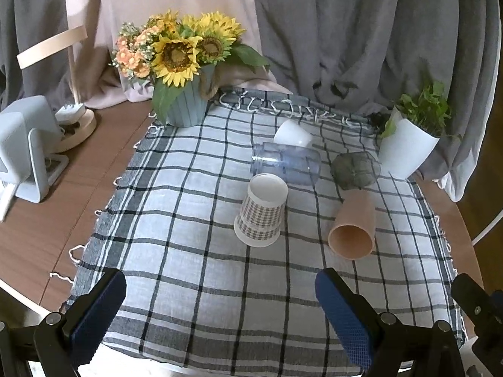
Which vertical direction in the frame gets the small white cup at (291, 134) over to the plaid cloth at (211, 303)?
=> Down.
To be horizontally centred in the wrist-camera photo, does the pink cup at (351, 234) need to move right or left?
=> Left.
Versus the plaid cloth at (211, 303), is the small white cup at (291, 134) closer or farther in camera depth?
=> Farther.
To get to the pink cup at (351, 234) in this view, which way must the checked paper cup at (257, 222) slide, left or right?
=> Right.
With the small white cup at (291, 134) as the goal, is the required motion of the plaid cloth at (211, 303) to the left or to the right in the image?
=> Right.
